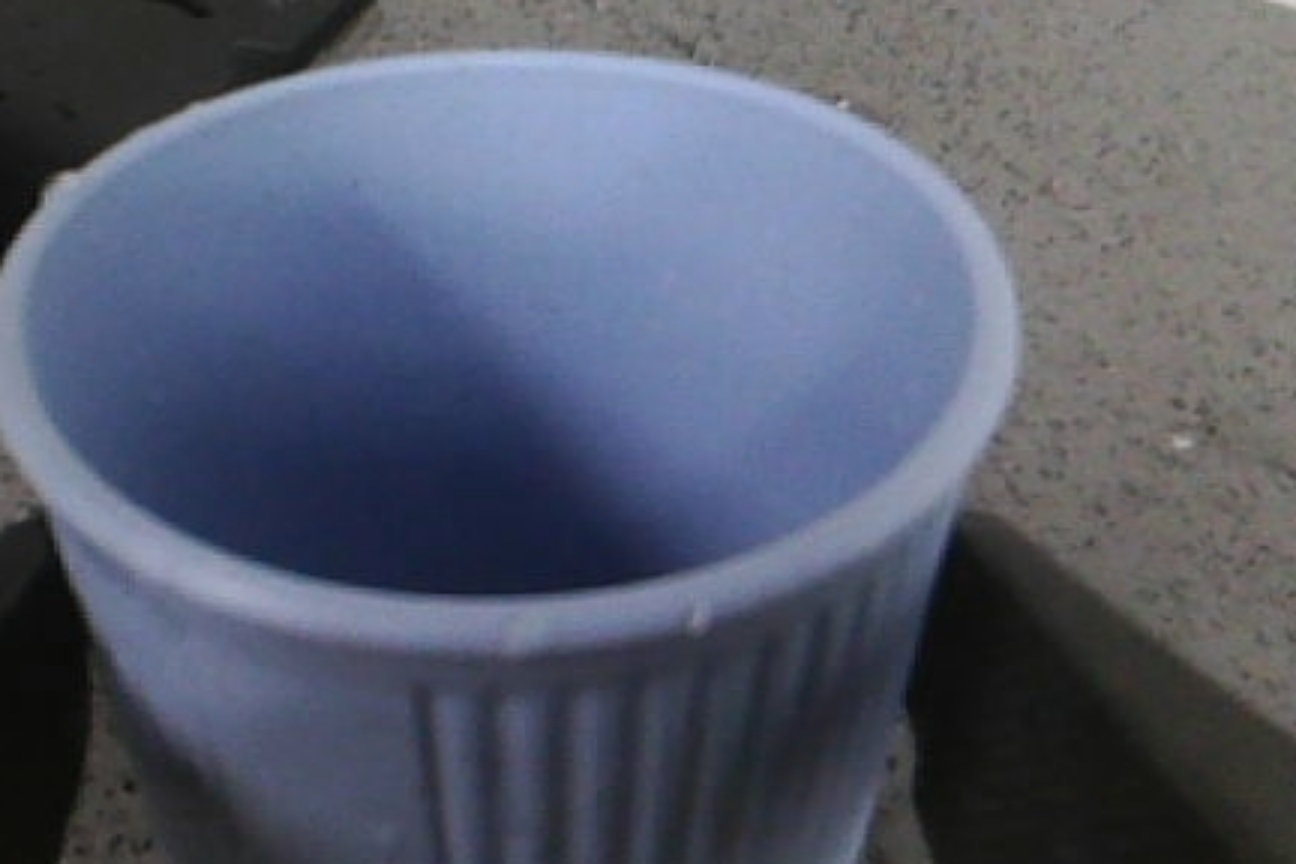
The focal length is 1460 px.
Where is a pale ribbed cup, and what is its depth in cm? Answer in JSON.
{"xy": [496, 424], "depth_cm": 15.1}
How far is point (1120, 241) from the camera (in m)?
0.292
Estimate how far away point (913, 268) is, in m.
0.121
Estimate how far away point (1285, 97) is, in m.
0.329
